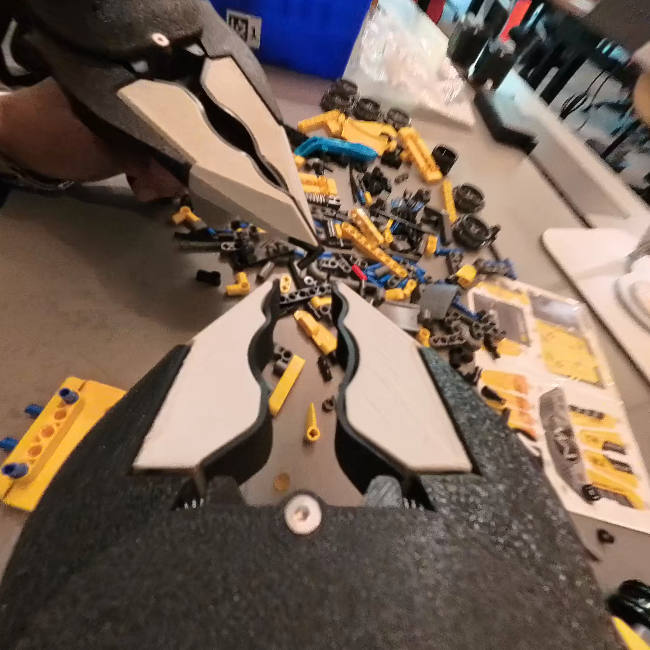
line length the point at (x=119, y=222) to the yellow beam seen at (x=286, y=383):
0.17m
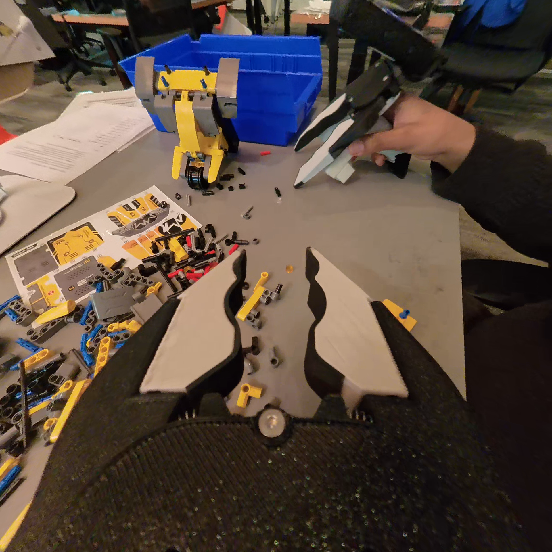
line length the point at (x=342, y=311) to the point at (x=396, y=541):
0.06m
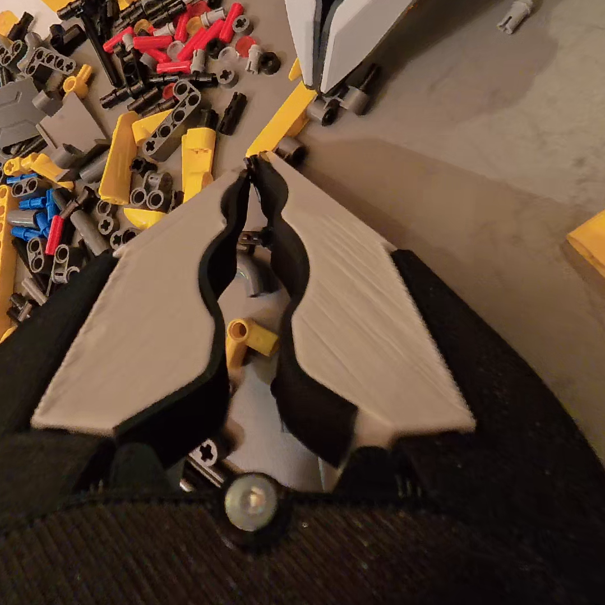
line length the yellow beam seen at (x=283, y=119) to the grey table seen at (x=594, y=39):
0.09m
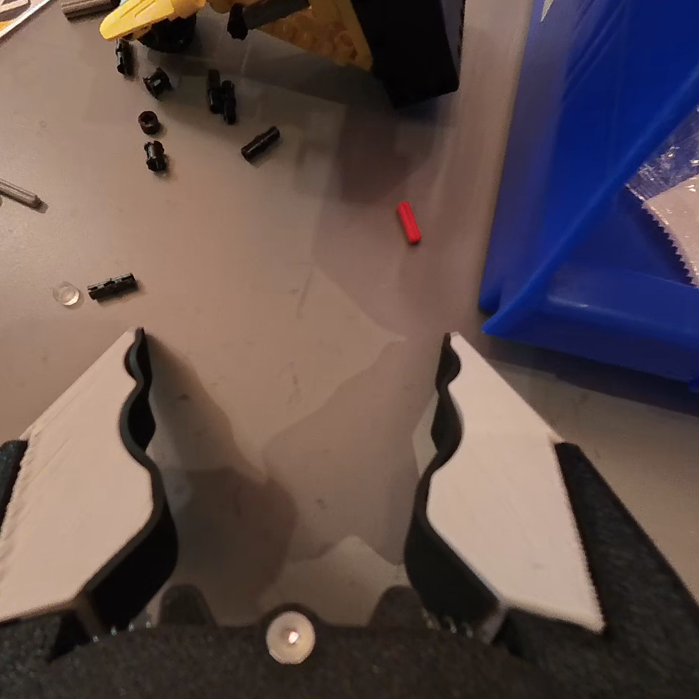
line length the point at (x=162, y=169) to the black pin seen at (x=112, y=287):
0.05m
